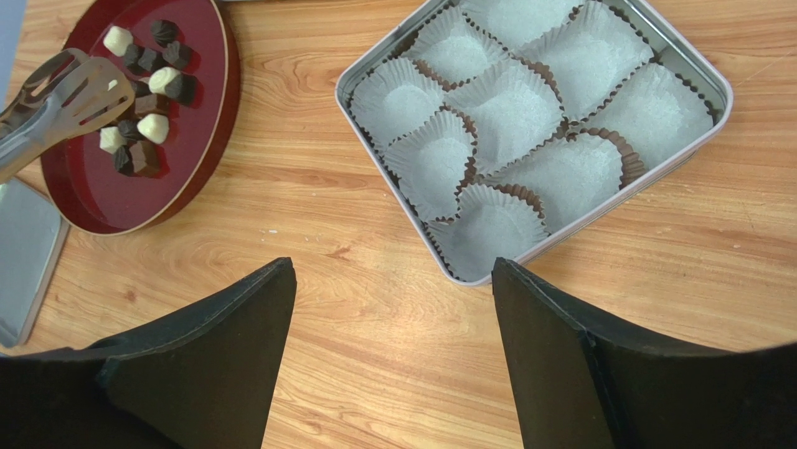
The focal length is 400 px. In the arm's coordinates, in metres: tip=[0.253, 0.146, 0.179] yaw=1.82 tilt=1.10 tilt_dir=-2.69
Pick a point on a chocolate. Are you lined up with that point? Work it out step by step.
Chocolate: at (178, 53)
Where the gripper would land, going straight down: (458, 279)
Error right in the image ≈ -0.302 m
Error up in the image ≈ 0.244 m
Image right, in the arm's axes = (cos(yaw), sin(yaw)) = (cos(1.82), sin(1.82)) = (-0.247, 0.969)
Image up, in the arm's axes = (-sin(yaw), cos(yaw)) = (-0.969, -0.247)
Move = error right × image right + error up × image up = -0.302 × (-0.247, 0.969) + 0.244 × (-0.969, -0.247) = (-0.162, -0.353) m
New position = tip + move = (0.253, 0.146) + (-0.162, -0.353) = (0.091, -0.207) m
Distance to move = √((-0.162)² + (-0.353)²) = 0.388 m
Lined up (within 0.02 m)? 0.388 ≥ 0.02, so no
